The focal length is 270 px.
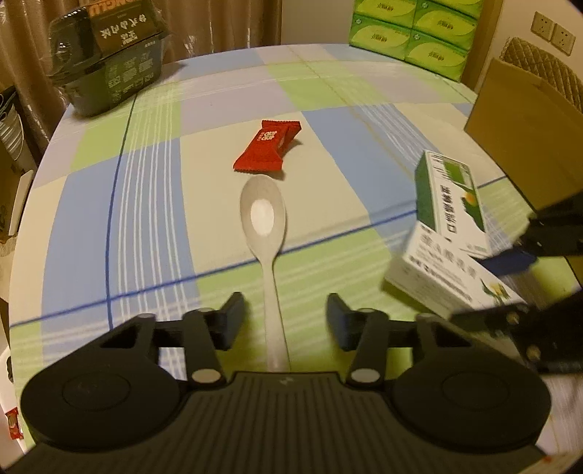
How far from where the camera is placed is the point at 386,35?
437mm

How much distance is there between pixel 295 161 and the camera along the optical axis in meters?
0.251

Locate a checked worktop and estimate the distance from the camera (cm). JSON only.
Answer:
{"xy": [153, 182], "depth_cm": 22.9}

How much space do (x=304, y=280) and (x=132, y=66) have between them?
37.7 centimetres

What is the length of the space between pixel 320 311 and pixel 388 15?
0.581 m

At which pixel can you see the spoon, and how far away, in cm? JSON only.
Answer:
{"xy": [264, 233], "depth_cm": 19.8}

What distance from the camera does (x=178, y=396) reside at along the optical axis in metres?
0.050

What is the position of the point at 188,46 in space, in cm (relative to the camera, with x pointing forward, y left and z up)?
(101.1, 47.2, 89.1)

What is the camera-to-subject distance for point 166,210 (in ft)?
0.693

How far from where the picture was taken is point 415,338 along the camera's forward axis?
82 mm

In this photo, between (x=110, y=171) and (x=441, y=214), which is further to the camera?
(x=110, y=171)

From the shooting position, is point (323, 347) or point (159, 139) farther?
point (159, 139)

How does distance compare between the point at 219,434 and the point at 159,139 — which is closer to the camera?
the point at 219,434

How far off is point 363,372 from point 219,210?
0.177 meters

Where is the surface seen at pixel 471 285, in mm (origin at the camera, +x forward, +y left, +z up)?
(143, -118, -33)

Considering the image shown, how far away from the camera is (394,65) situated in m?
0.444

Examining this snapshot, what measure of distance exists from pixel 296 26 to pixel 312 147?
1056 millimetres

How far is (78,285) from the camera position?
167 millimetres

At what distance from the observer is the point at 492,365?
0.052 metres
